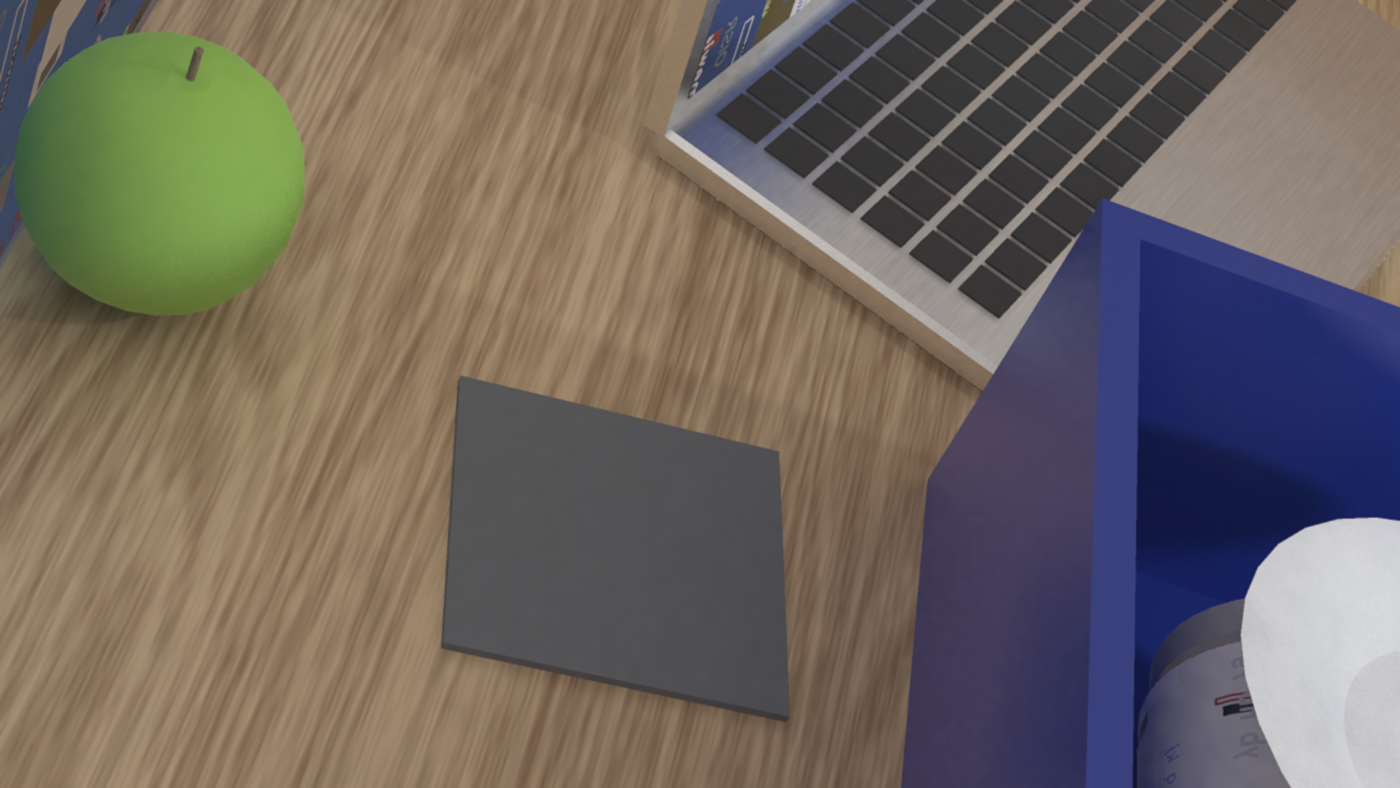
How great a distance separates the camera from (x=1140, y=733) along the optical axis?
31.18 inches

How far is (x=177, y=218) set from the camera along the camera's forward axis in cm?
76.2

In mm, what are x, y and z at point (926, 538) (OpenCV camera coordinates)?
(66, 42, 852)

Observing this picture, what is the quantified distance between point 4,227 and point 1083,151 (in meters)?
0.611

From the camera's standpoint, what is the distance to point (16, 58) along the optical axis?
1.236 meters

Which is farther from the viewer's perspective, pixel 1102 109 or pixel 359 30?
pixel 1102 109

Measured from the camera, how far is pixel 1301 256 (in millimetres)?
994

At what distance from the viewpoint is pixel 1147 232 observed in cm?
79.0

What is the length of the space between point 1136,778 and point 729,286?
197 mm

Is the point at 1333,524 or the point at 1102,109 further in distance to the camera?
the point at 1102,109

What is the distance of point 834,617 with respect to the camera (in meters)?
0.823

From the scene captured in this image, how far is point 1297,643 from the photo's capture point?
0.746 meters

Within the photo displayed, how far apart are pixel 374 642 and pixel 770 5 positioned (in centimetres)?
28.3

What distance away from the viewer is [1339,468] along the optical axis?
0.836 m

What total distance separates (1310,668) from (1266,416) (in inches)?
4.08

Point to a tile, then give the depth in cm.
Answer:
(616, 551), 80.8 cm

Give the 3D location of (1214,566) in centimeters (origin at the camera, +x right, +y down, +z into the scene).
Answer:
(15.2, 5.1, 86.9)

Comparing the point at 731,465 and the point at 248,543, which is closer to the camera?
the point at 248,543
